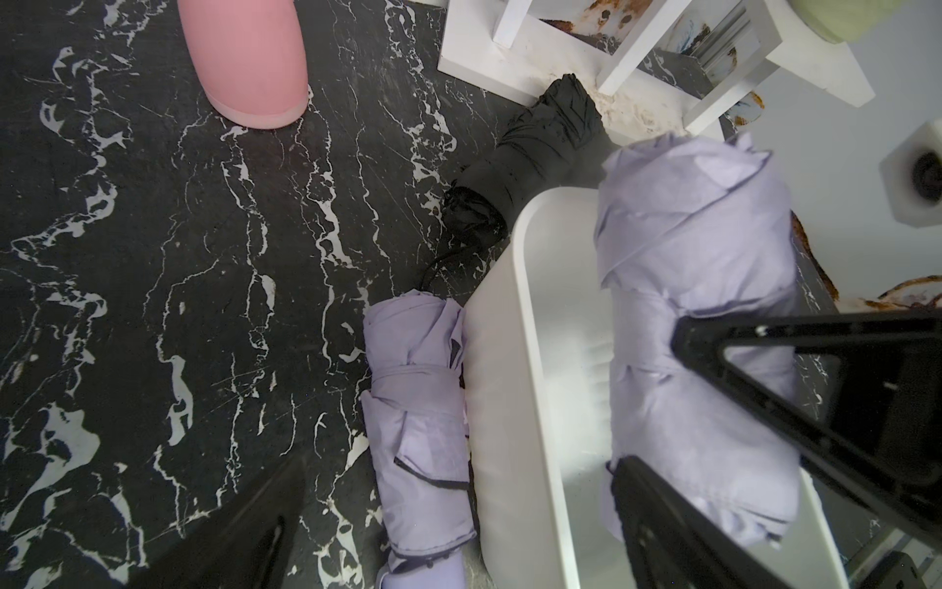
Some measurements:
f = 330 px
Right or left: which way to slide the gripper toward the white storage box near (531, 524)?
right

The distance from the gripper fingertips to the pink bottle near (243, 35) is what in centimeters?
28.8

How much farther forward along the approach axis is the white storage box than the fingertips in centimeters?
2.5

